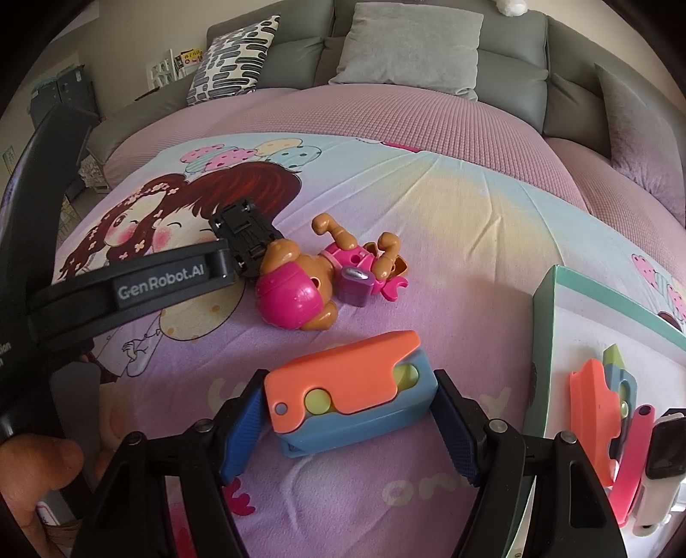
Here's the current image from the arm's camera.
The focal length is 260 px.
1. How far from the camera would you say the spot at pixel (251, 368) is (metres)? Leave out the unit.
0.127
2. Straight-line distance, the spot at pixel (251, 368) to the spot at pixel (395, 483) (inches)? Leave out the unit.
3.5
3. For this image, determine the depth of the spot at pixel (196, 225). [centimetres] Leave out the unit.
19.0
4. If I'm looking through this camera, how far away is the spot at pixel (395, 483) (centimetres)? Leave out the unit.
9.3
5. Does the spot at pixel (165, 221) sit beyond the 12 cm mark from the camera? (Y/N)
Y
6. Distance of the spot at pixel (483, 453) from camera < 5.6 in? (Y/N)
Y
